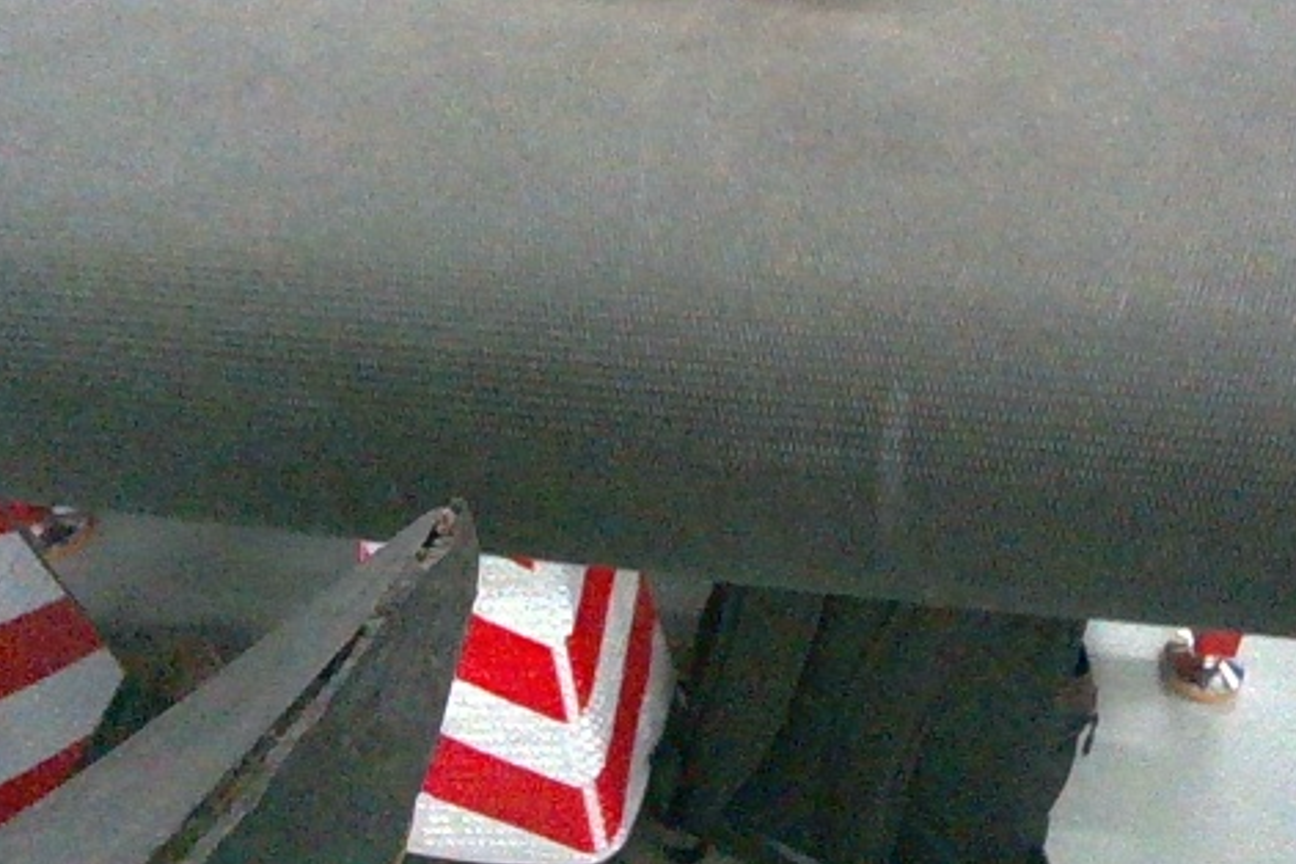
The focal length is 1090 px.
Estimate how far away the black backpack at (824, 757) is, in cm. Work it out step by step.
True size: about 33.4 cm
Edge pixels: (664, 741), (1064, 781)
Size in pixels = sqrt((1064 - 664)^2 + (781 - 741)^2) = 402 px
Distance from the camera = focal length * true size / size in pixels = 1090 * 33.4 / 402 = 90.6 cm
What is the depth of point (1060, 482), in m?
0.230
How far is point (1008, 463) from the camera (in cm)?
23.0
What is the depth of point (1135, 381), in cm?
22.7
